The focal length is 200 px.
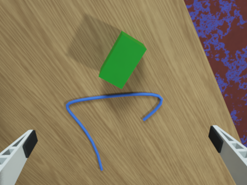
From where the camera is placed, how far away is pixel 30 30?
319 millimetres

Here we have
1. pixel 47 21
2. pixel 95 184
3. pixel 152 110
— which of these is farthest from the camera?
pixel 95 184

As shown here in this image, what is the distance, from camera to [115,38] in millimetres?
328

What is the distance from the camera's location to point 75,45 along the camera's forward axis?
330 mm

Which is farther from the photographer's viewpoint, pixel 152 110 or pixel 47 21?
pixel 152 110

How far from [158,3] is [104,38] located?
0.100m

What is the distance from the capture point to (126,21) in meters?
0.318

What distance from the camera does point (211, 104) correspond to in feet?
1.254

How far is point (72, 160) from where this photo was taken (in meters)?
0.426

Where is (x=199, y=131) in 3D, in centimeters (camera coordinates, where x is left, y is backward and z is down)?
(-15.7, -40.6, 8.1)

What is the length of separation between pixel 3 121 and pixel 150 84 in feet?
0.950

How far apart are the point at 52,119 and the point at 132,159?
188mm

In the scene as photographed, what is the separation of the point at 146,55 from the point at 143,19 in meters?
0.059

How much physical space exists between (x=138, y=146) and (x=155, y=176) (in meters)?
0.096

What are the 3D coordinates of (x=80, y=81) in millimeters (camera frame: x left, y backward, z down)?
(77, -355, -20)

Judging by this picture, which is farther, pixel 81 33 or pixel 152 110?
pixel 152 110

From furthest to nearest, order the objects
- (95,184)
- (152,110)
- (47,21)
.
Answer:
(95,184) > (152,110) > (47,21)

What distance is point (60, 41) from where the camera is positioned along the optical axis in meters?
0.327

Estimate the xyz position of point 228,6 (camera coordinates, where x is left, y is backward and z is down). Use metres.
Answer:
(-0.522, -0.981, -0.426)

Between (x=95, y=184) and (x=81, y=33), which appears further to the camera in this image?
(x=95, y=184)

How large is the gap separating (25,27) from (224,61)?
1.056 meters

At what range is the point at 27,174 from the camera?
43.7 centimetres

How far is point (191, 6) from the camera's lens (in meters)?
0.975
